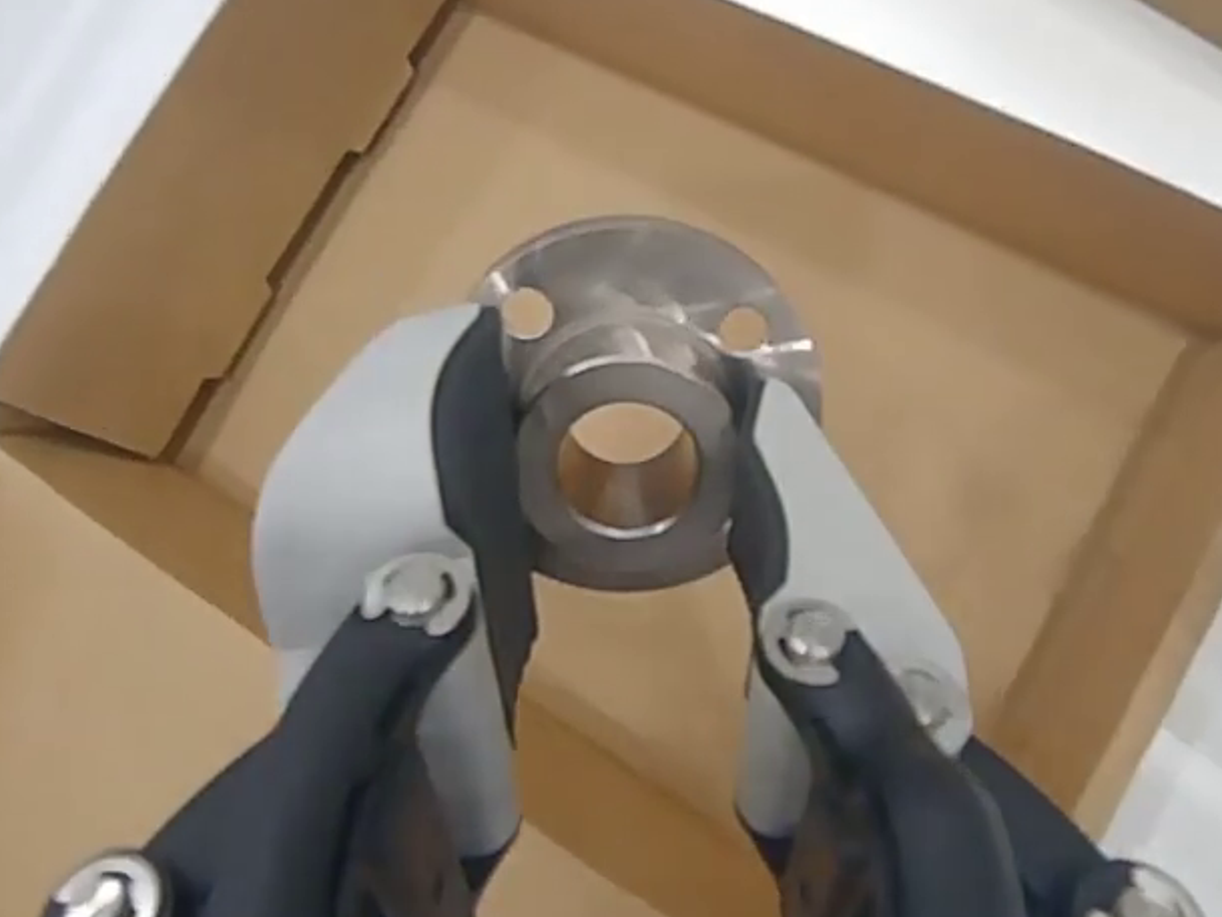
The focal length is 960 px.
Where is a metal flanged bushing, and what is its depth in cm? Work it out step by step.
Location: (633, 328)
Opposite edges: (626, 218), (698, 578)
Size in the image = √((698 - 626)² + (578 - 218)²) = 367 px
Actual size ≈ 5.4 cm
Depth = focal length · actual size / size in the image = 960 · 5.4 / 367 = 14.1 cm
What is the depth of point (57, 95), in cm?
115.3
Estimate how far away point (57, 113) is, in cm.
114.7
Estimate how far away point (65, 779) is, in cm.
27.4
